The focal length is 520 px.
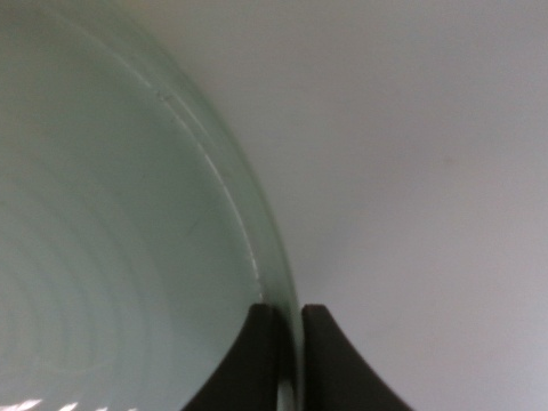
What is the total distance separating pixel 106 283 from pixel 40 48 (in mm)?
63

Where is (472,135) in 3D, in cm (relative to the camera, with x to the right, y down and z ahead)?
(5.2, -1.9, 13.9)

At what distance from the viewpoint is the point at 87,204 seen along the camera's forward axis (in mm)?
136

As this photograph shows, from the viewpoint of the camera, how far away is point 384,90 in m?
0.14

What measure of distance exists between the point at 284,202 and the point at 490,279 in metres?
0.06

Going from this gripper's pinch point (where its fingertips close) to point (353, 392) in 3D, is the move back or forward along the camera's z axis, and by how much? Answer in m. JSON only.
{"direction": "back", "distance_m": 0.030}

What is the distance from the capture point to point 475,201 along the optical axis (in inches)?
5.69

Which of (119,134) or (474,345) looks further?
(474,345)

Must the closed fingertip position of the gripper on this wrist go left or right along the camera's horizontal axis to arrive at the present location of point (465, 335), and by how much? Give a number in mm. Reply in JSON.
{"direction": "right", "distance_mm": 54}

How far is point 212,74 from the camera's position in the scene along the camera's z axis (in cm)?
13.3

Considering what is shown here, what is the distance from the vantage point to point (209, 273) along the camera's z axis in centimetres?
14.2

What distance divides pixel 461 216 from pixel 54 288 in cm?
11.5

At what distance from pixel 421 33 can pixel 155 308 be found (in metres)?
0.10

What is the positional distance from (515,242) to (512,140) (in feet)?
0.10

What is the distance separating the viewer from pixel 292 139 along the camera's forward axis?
0.14 meters

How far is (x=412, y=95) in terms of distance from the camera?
13.6cm

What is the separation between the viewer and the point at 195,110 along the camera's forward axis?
0.452 feet

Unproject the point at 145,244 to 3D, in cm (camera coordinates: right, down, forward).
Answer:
(-3.5, 1.1, 13.9)

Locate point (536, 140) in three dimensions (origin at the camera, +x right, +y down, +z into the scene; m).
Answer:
(0.069, -0.017, 0.139)

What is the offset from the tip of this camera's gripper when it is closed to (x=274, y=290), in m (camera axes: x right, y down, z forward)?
(-0.003, -0.006, 0.035)

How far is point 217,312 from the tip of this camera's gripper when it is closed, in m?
0.03

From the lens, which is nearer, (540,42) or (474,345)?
(540,42)

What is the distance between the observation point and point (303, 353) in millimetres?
114
